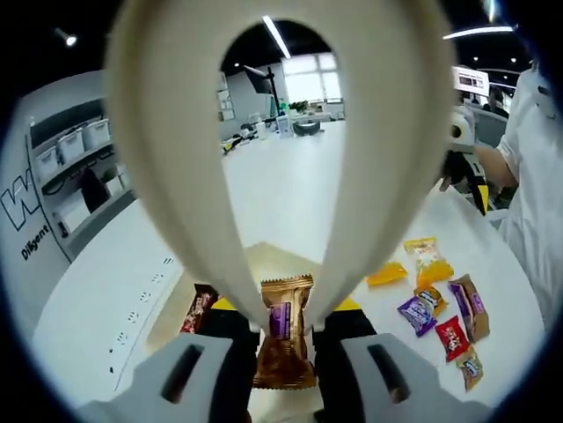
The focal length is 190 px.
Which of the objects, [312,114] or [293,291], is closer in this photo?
[293,291]

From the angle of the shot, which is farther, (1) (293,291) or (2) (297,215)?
(2) (297,215)

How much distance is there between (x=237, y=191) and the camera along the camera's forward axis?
465 mm

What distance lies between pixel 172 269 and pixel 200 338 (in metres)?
0.248

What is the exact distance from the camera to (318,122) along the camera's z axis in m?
0.990

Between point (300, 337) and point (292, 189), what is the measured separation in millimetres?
347

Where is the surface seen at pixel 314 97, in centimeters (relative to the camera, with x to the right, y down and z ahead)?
(70.7, -278.0, 393.5)

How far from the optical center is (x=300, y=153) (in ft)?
2.211

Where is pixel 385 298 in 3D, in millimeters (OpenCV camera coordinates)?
(104, 91, 158)

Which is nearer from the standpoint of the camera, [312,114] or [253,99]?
[312,114]

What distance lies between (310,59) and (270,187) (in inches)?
196.52

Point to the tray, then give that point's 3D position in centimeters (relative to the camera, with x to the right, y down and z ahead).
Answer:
(264, 260), at (-2.6, 6.1, 22.2)

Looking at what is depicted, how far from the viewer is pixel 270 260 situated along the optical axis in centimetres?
21.9

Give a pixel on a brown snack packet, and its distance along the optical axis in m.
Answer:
(285, 338), 0.091 m

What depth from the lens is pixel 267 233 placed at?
0.293 m

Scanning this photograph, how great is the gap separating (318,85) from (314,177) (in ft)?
15.139

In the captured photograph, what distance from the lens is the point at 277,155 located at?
0.706m

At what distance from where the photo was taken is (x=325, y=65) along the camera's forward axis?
143.30 inches

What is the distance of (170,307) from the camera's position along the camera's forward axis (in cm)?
15.5
